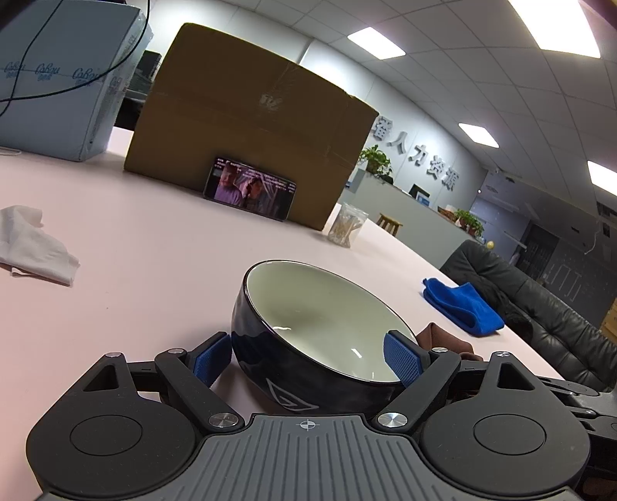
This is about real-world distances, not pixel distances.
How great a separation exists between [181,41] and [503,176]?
21.715 ft

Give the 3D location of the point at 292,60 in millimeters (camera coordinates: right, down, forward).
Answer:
(-246, -3004, 3423)

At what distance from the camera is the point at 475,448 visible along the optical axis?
0.151 feet

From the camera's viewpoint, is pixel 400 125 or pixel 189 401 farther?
pixel 400 125

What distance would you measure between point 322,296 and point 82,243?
0.678ft

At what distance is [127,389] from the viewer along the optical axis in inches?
2.53

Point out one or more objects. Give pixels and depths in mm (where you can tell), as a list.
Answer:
- cardboard box [247, 127]: 457 mm
- swab jar [345, 229]: 573 mm
- dark bowl [320, 320]: 200 mm
- black chair [540, 308]: 1374 mm
- blue-grey carton [58, 85]
- white tissue [35, 247]

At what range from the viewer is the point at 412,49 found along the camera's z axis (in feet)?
8.275

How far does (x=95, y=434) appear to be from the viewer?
0.147 ft

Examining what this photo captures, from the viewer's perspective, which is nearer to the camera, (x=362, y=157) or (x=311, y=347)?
(x=311, y=347)

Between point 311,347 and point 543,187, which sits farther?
point 543,187

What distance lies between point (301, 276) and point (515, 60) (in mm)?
3031

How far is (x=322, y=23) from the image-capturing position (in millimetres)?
2739

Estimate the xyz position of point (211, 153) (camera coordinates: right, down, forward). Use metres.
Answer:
(-0.173, -0.197, 0.458)

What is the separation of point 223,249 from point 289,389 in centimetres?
22.8

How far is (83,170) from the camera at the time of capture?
32.8 cm

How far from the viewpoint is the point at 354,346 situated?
0.191m

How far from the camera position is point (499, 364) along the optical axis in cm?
7.8
